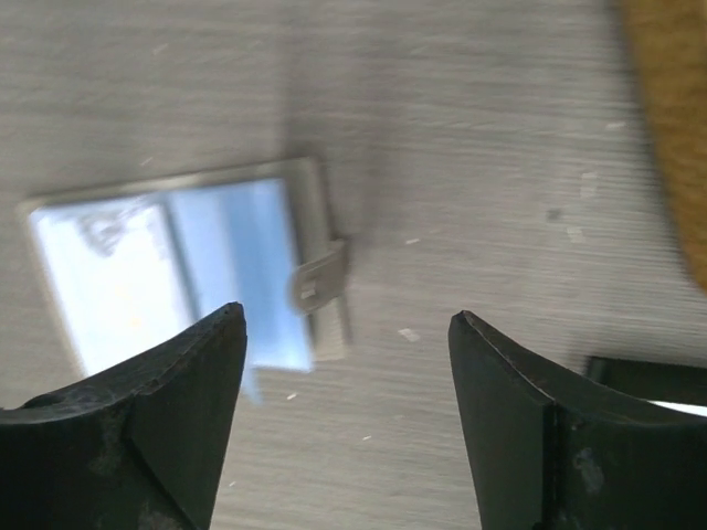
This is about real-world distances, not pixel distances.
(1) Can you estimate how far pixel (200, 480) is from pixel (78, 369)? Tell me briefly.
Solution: Approximately 21.6 centimetres.
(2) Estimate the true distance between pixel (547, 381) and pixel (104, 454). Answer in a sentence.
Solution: It's about 7.5 centimetres.
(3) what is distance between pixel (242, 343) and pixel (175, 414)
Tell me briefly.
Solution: Around 5.3 centimetres, point to point.
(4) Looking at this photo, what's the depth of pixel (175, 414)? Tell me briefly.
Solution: Looks like 9.2 centimetres.
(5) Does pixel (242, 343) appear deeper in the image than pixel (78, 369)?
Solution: nope
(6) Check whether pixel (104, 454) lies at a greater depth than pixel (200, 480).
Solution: nope
